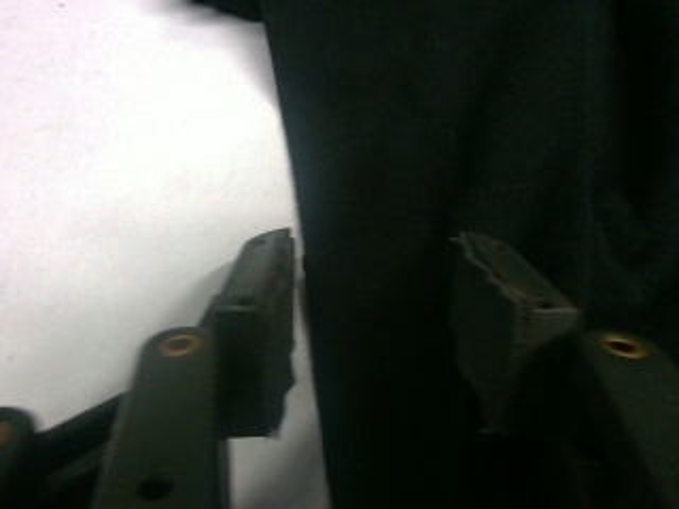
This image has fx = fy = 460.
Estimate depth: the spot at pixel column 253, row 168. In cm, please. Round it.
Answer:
12 centimetres.
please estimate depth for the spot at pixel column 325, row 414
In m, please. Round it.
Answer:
0.10 metres.
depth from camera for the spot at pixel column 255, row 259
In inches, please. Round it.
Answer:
3 inches.
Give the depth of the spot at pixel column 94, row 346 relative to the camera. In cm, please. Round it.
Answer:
10 centimetres.
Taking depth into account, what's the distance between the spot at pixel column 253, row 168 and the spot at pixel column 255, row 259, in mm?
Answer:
45 millimetres.
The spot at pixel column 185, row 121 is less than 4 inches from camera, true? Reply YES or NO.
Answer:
NO.
